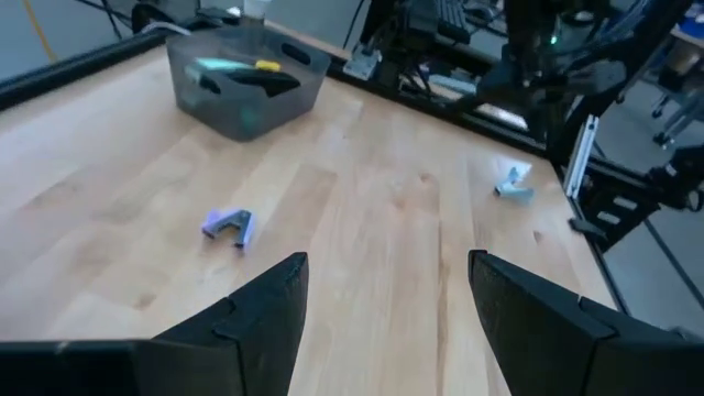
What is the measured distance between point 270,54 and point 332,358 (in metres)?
0.48

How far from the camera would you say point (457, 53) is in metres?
0.90

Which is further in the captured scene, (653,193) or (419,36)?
(653,193)

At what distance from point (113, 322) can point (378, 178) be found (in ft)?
1.07

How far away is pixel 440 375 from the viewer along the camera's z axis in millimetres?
294

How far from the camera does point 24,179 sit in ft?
1.03

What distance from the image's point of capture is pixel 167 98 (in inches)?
18.45

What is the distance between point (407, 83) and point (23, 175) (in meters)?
0.60

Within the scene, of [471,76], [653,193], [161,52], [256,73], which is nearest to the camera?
[256,73]

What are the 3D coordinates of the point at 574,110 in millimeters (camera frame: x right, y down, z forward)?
(396, -165, 636)

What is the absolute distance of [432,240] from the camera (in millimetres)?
416

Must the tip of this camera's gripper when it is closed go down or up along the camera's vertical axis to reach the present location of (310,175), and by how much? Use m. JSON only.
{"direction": "up", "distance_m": 0.052}

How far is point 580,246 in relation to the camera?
0.50m

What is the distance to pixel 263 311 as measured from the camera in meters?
0.07

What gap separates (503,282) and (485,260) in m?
0.01

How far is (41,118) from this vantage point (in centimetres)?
37.4

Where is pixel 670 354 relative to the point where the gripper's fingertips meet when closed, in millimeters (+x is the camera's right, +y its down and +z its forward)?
(31, 1, -63)

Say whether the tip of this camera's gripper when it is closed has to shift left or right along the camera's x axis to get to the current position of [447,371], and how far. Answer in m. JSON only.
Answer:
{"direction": "right", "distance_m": 0.067}

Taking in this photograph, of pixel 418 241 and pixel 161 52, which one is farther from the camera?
pixel 161 52

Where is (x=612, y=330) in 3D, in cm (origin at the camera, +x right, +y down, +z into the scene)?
(4.4, 2.2, 6.0)

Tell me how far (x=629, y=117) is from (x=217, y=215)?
510.7 centimetres

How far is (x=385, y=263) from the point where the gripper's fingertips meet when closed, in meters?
0.26

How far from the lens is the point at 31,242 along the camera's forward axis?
27.4 centimetres

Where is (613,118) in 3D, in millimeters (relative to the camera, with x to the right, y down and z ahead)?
(2849, -923, 3891)

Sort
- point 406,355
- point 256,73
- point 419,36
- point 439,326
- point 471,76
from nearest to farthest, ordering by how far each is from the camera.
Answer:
point 406,355, point 439,326, point 256,73, point 419,36, point 471,76

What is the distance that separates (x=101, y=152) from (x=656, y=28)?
760mm

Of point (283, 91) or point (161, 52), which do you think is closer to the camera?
point (283, 91)
